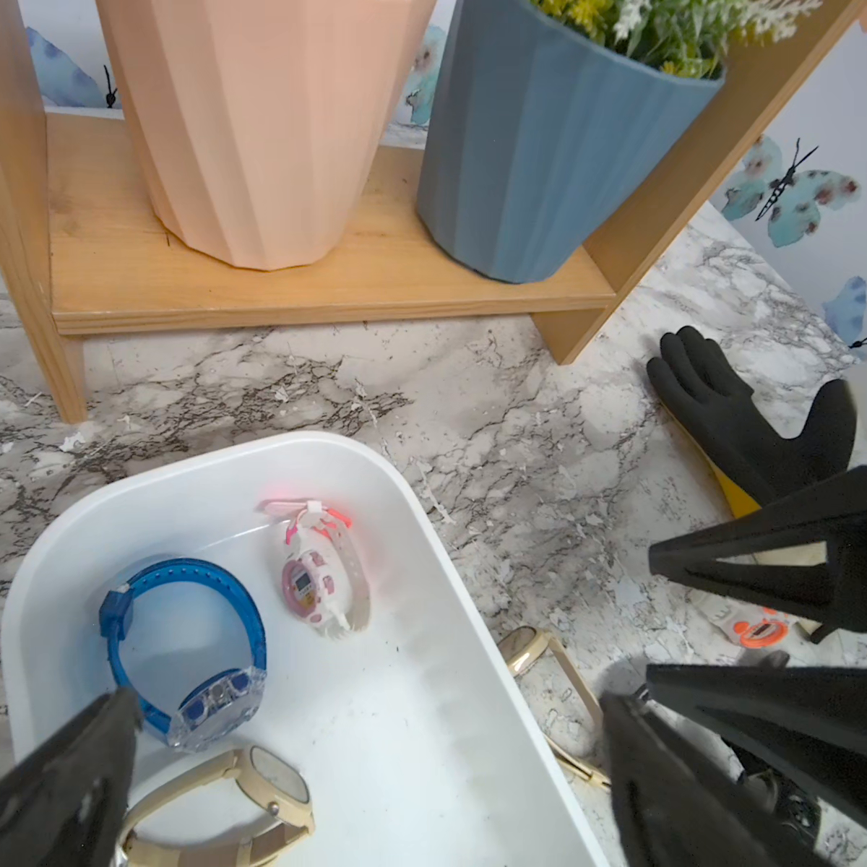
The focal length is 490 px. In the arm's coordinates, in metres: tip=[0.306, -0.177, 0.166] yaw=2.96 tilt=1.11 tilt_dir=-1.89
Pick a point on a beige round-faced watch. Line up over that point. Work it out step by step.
Beige round-faced watch: at (273, 784)
Going straight down, the gripper lands at: (282, 768)
Gap right in the picture ≈ -0.004 m
Gap up in the picture ≈ -0.006 m
Picture right, in the arm's axes = (cos(yaw), sin(yaw)) = (cos(2.96), sin(2.96)) = (-0.984, 0.181)
Picture up, in the arm's axes = (-sin(yaw), cos(yaw)) = (-0.181, -0.984)
Move = gap right × picture right + gap up × picture up = -0.004 × (-0.984, 0.181) + (-0.006) × (-0.181, -0.984) = (0.005, 0.005) m
Target = tip + move = (0.306, -0.177) + (0.005, 0.005) = (0.311, -0.172) m
Distance to move = √(0.005² + 0.005²) = 0.007 m
Lined up to begin with (within 0.02 m)? 0.007 < 0.02, so yes
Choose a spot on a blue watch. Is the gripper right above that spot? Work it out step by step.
Blue watch: at (220, 706)
Going straight down, the gripper lands at: (282, 768)
Gap right in the picture ≈ -0.028 m
Gap up in the picture ≈ 0.017 m
Picture right, in the arm's axes = (cos(yaw), sin(yaw)) = (cos(2.96), sin(2.96)) = (-0.984, 0.181)
Picture up, in the arm's axes = (-sin(yaw), cos(yaw)) = (-0.181, -0.984)
Move = gap right × picture right + gap up × picture up = -0.028 × (-0.984, 0.181) + 0.017 × (-0.181, -0.984) = (0.024, -0.022) m
Target = tip + move = (0.306, -0.177) + (0.024, -0.022) = (0.330, -0.199) m
Distance to move = √(0.024² + (-0.022)²) = 0.033 m
Lined up (within 0.02 m)? 0.033 ≥ 0.02, so no
